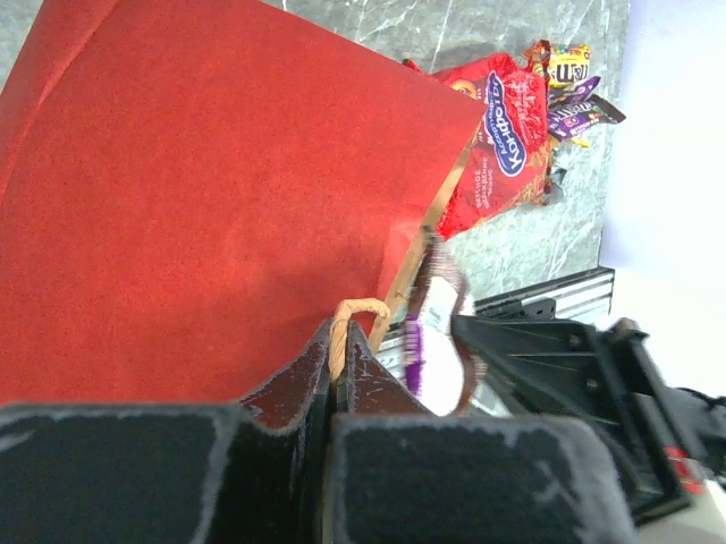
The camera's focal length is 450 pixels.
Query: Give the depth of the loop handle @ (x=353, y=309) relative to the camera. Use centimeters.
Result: I'd estimate 15.1 cm.
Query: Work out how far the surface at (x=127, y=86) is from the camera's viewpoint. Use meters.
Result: The depth is 0.180 m.
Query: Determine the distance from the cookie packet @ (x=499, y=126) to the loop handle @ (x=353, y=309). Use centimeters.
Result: It comes to 45.7 cm.
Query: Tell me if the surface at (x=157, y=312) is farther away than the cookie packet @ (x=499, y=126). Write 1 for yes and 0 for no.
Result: 0
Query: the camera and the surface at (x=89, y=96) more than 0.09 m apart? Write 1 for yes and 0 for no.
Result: 1
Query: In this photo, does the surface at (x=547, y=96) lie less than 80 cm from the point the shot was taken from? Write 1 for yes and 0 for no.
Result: 1
